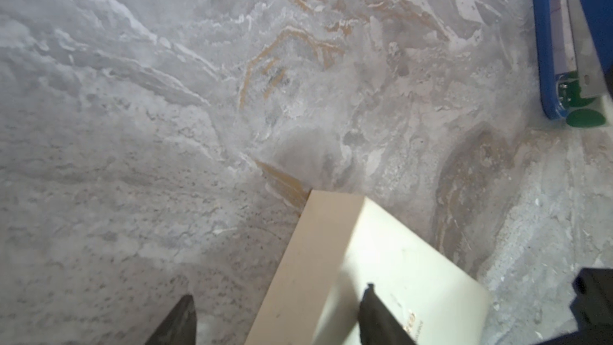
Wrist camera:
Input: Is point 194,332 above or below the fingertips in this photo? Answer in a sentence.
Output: In the photo, point 194,332 is below the fingertips.
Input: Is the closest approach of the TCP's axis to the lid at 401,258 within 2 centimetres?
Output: no
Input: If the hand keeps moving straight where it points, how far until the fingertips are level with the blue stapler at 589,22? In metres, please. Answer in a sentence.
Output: Looking down the gripper's axis, the fingertips are behind the blue stapler at 589,22 by 0.176 metres.
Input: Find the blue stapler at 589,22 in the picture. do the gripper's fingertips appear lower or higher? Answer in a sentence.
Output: In the picture, the gripper's fingertips appear lower than the blue stapler at 589,22.
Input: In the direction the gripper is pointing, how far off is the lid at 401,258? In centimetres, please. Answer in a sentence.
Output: Only counting the approach direction, the lid at 401,258 is forward of the fingertip plane by 1.1 centimetres.
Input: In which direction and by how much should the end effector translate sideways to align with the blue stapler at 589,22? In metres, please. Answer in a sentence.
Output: Measured left/right from the fingertips, the blue stapler at 589,22 sits 0.250 metres to the right.
